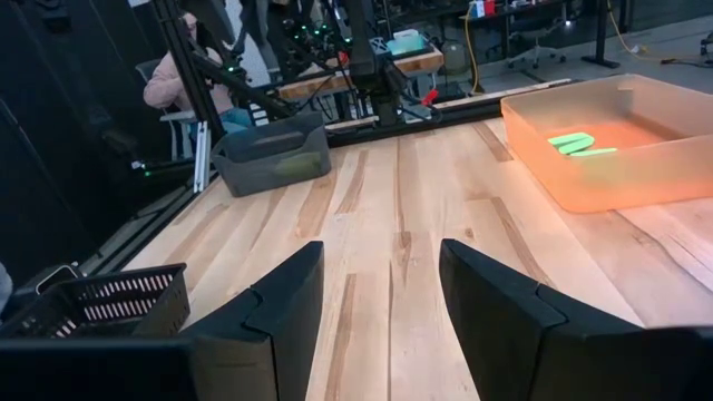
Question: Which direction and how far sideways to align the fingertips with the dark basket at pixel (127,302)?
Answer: left by 9.6 inches

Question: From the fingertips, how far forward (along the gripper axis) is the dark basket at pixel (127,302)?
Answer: 8.3 inches

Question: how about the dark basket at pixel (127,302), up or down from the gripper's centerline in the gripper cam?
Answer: down

